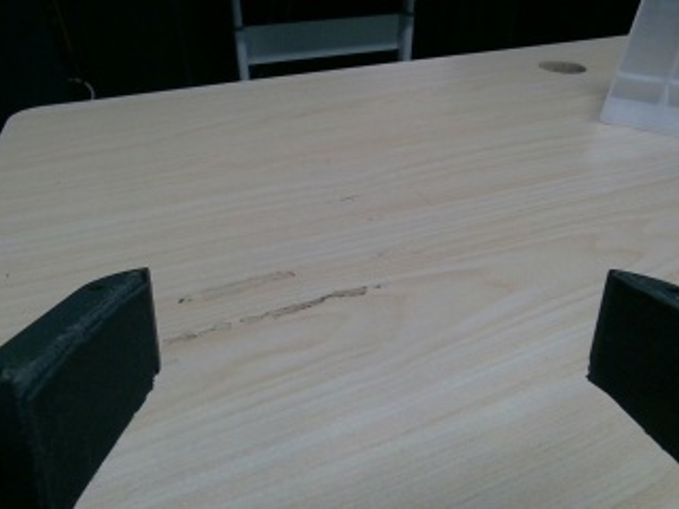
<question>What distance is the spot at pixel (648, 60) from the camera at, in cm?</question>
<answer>35.9 centimetres.</answer>
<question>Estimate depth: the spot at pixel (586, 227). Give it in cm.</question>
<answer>26.4 centimetres.</answer>
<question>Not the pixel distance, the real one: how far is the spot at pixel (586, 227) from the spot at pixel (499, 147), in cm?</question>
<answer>10.8 centimetres.</answer>
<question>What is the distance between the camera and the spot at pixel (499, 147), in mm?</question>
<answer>347 millimetres.</answer>
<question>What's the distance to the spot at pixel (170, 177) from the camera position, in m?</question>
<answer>0.319 metres.</answer>
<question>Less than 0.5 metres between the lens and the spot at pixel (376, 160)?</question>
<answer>Yes.</answer>
